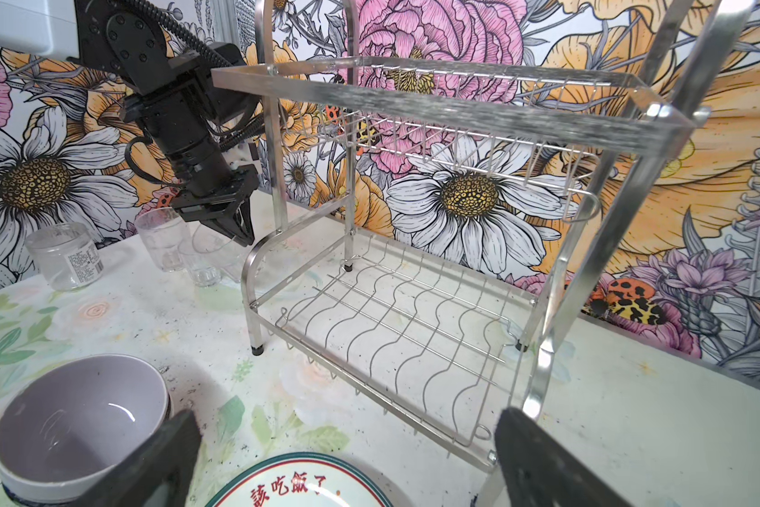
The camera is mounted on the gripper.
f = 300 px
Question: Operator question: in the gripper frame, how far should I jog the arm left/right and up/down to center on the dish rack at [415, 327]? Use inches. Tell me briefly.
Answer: Go 4 inches right and 9 inches down.

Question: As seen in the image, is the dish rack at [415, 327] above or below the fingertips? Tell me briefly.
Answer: The dish rack at [415, 327] appears above the fingertips in the image.

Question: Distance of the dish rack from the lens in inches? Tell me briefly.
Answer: 19 inches or so.

